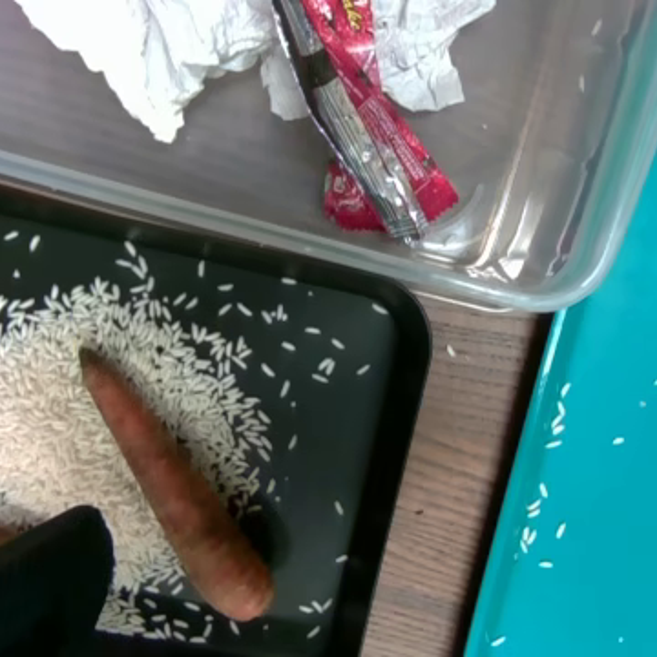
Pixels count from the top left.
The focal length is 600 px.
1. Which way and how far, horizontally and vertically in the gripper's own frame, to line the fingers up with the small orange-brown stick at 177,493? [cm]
8.5 to the left / 8.6 down
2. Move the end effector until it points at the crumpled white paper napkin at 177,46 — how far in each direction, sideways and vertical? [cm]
7.1 to the left / 7.1 up
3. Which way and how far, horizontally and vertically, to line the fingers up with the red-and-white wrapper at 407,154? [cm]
0.4 to the right / 3.5 up
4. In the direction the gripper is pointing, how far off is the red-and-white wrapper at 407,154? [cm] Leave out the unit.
15.1
